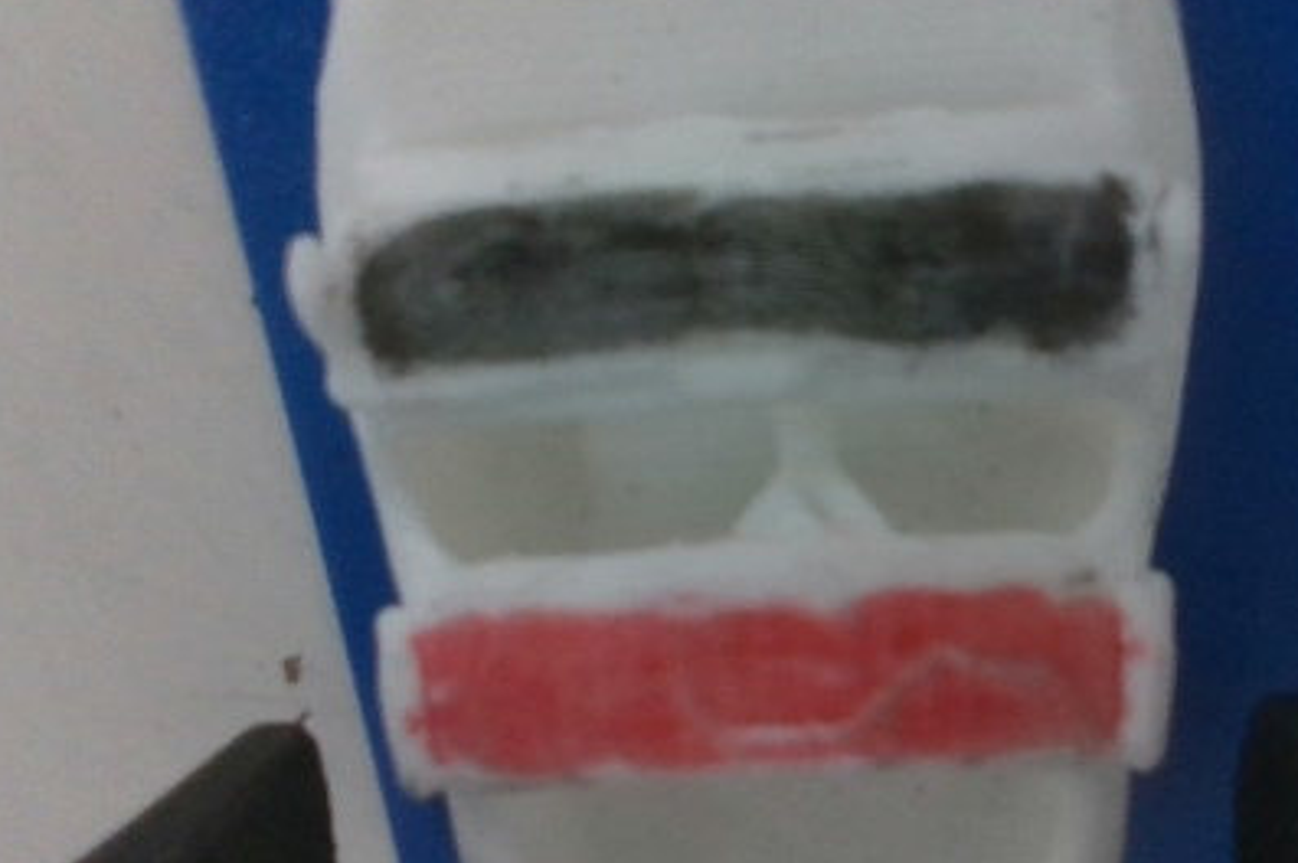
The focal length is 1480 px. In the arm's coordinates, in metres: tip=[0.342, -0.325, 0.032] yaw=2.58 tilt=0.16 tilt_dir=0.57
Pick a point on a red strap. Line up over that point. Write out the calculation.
Red strap: at (779, 733)
Spot straight below the gripper: (812, 641)
Offset right in the image: about 0.000 m
Offset up in the image: about 0.023 m, after correcting for the viewing angle (in raw pixels, the point is below the landing spot)
Image right, in the arm's axes = (cos(yaw), sin(yaw)) = (cos(2.58), sin(2.58)) = (-0.846, 0.533)
Image up, in the arm's axes = (-sin(yaw), cos(yaw)) = (-0.533, -0.846)
Move = offset right * image right + offset up * image up = 0.000 * (-0.846, 0.533) + 0.023 * (-0.533, -0.846) = (-0.012, -0.019) m
New position = tip + move = (0.342, -0.325) + (-0.012, -0.019) = (0.330, -0.344) m
Length of the move = sqrt((-0.012)^2 + (-0.019)^2) = 0.022 m
Lined up before the move (within 0.02 m)? 0.022 >= 0.02, so no
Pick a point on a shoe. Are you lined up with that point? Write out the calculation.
Shoe: at (747, 276)
Spot straight below the gripper: (812, 641)
Offset right in the image: about -0.002 m
Offset up in the image: about 0.050 m
Image right, in the arm's axes = (cos(yaw), sin(yaw)) = (cos(2.58), sin(2.58)) = (-0.846, 0.533)
Image up, in the arm's axes = (-sin(yaw), cos(yaw)) = (-0.533, -0.846)
Move = offset right * image right + offset up * image up = -0.002 * (-0.846, 0.533) + 0.050 * (-0.533, -0.846) = (-0.025, -0.043) m
New position = tip + move = (0.342, -0.325) + (-0.025, -0.043) = (0.317, -0.368) m
Length of the move = sqrt((-0.025)^2 + (-0.043)^2) = 0.050 m
Lined up (within 0.02 m)? 0.050 >= 0.02, so no
